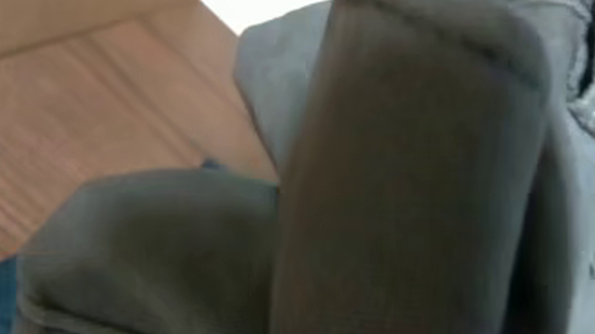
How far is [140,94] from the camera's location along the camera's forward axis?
0.47 m

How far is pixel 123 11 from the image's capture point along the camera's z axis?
51.1cm

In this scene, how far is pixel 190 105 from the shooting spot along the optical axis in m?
0.49

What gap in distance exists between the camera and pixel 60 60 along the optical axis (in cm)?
46.1

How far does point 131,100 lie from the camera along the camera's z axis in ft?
1.52

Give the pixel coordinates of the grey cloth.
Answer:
[400, 230]

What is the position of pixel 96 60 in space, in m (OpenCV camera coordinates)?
(-0.149, -0.079, 0.475)

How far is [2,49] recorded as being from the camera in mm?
438

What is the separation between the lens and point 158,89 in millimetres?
483

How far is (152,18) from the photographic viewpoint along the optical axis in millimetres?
535
